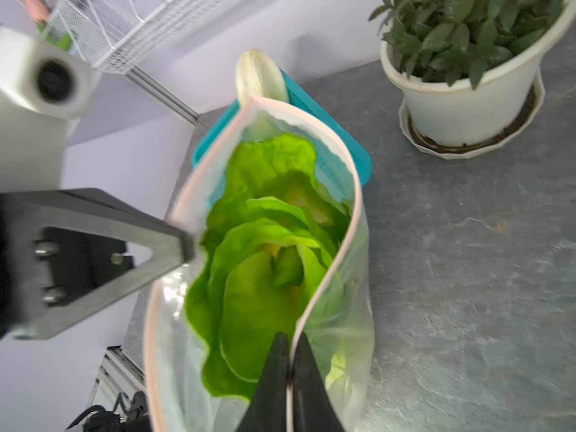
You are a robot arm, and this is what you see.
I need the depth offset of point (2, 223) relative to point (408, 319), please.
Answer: -21.8cm
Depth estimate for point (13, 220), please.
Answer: 10.6cm
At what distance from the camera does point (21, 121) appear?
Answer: 10.8cm
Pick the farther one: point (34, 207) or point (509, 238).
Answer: point (509, 238)
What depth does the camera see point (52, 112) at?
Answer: 11.0cm
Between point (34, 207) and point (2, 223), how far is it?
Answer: 1.6cm
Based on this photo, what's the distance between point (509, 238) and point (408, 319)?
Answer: 15.1cm
